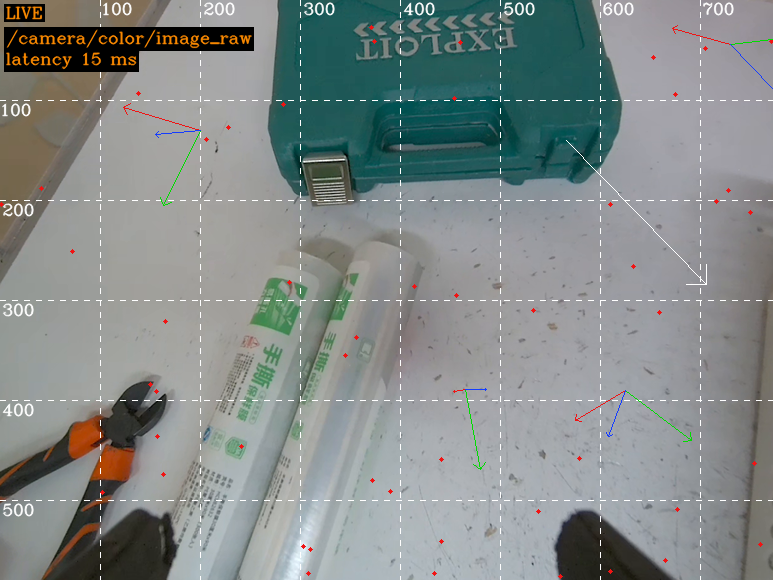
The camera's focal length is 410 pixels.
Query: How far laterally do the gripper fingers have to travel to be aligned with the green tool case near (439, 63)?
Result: About 55mm right, I think.
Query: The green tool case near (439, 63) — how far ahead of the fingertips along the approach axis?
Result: Still 275mm.
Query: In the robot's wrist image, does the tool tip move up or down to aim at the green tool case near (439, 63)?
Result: The gripper should go up.
